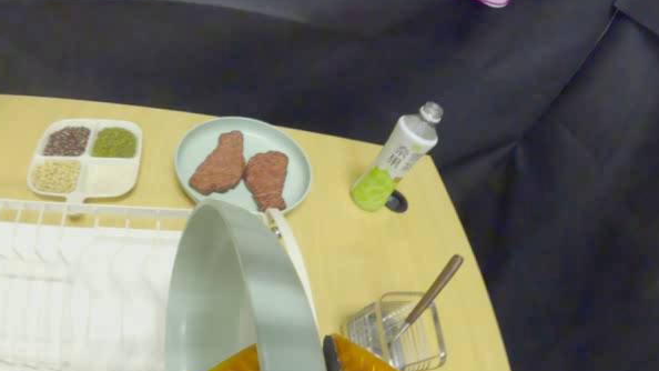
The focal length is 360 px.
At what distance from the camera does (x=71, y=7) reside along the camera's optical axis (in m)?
0.42

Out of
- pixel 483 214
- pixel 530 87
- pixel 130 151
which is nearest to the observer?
pixel 130 151

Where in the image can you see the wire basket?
(404, 337)

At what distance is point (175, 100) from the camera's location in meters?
0.65

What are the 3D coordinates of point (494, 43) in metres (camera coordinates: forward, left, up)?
(0.678, -0.372, 0.364)

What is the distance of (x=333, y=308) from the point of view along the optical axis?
0.43m

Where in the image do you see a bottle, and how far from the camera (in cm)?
(398, 153), 49.6 cm

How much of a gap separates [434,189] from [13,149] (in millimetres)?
780

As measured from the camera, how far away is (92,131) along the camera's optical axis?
19.06 inches

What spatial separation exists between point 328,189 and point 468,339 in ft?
1.18

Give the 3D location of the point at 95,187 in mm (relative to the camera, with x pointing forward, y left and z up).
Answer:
(413, 316, 1)

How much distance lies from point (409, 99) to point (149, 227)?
616 mm

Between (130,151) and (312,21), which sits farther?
(312,21)

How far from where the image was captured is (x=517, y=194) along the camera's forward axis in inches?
36.99

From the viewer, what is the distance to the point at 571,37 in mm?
666

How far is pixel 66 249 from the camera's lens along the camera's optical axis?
0.33 metres

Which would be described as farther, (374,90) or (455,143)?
(455,143)

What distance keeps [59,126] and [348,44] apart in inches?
21.83

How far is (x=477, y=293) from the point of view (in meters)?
0.54

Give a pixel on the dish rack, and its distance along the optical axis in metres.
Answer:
[26, 303], 0.260 metres

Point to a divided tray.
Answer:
[84, 159]
